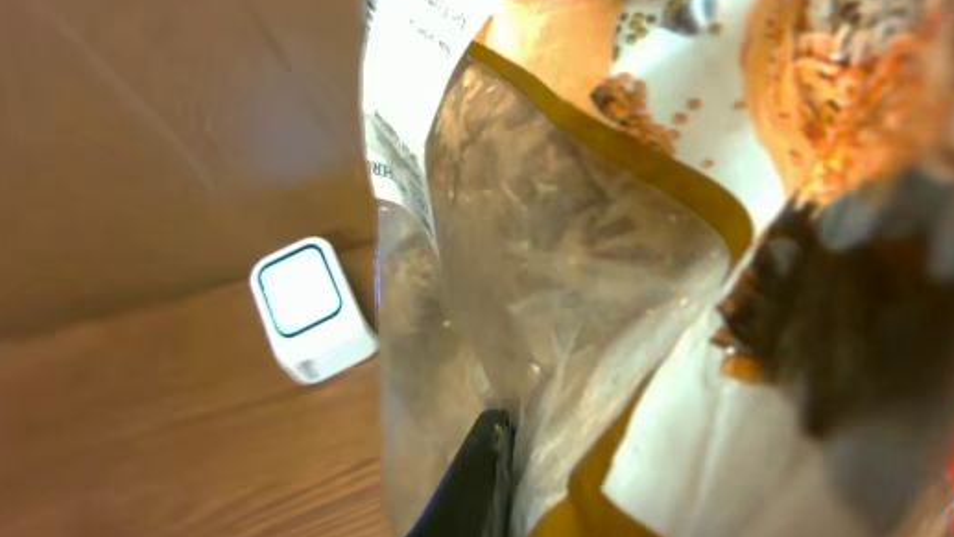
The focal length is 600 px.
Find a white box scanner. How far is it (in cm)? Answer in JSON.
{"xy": [312, 320], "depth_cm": 60.0}
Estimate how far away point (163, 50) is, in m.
0.498
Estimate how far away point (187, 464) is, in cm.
60.1
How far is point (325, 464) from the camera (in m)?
0.579
